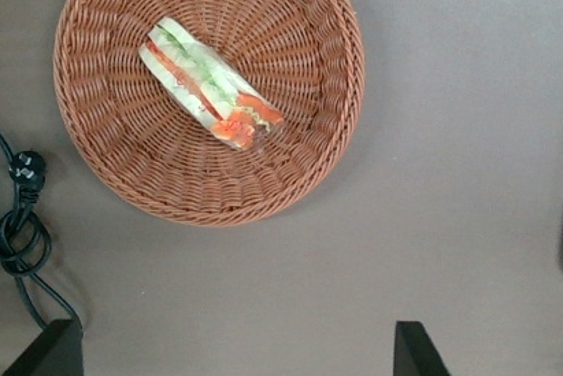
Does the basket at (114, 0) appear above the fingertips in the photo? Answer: yes
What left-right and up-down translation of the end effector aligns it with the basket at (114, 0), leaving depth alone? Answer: 14.8 cm to the left / 14.4 cm up
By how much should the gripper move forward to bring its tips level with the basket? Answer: 38.1 cm
